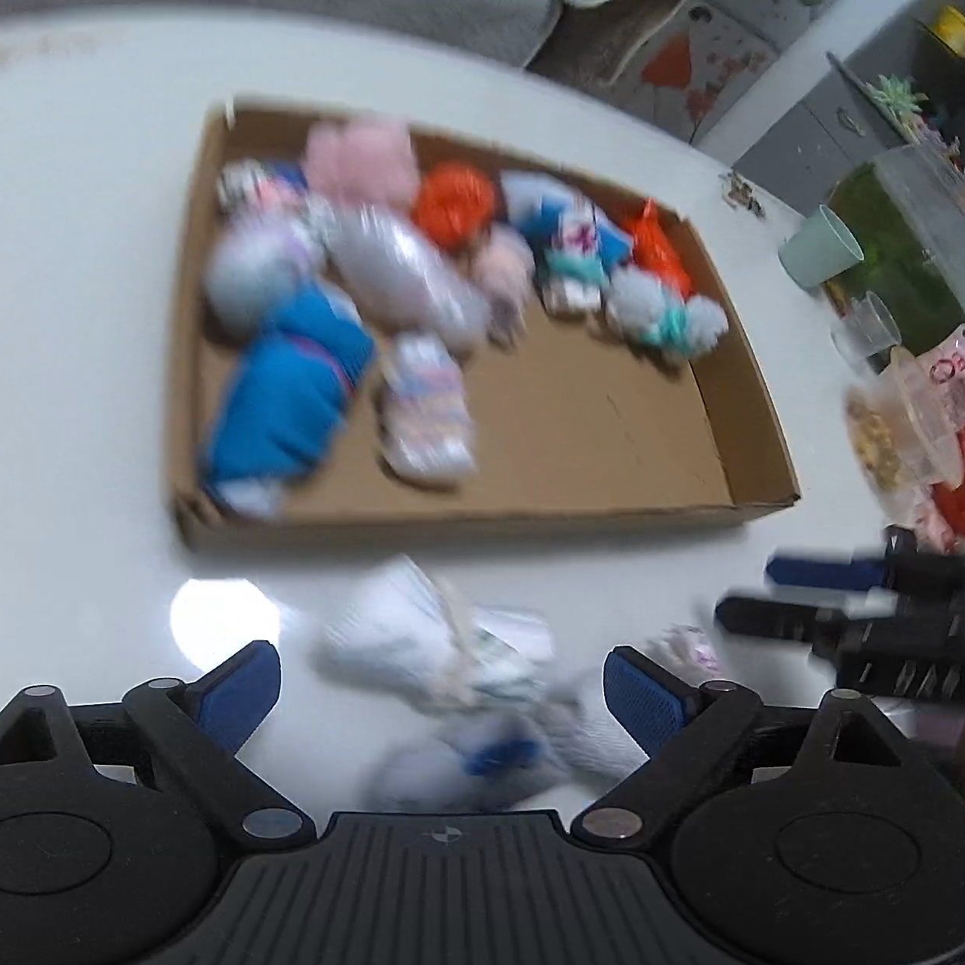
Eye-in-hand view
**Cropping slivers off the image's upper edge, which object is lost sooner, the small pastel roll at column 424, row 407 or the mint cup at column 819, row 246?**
the mint cup

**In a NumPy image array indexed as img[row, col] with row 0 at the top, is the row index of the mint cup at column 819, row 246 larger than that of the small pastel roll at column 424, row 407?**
no

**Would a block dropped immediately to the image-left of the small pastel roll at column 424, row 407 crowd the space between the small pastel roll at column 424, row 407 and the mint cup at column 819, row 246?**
no

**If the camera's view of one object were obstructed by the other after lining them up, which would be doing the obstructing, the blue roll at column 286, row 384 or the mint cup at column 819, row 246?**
the blue roll

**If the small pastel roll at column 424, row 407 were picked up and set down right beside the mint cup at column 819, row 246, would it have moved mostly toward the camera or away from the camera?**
away from the camera

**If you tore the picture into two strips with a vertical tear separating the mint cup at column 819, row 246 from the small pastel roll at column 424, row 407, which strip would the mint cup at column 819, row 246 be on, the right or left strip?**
right

